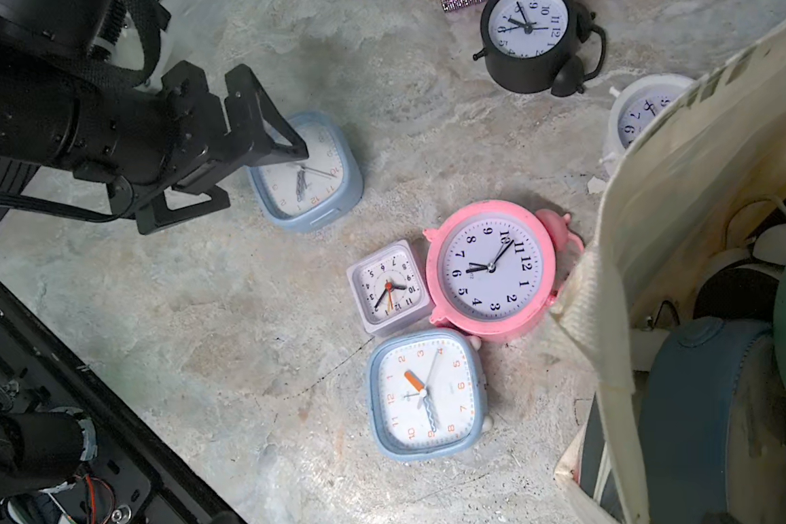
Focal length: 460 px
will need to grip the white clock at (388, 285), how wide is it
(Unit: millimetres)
about 62 millimetres
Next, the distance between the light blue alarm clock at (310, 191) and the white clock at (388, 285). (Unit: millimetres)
about 117 millimetres
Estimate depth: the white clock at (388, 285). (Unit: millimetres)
about 396 millimetres
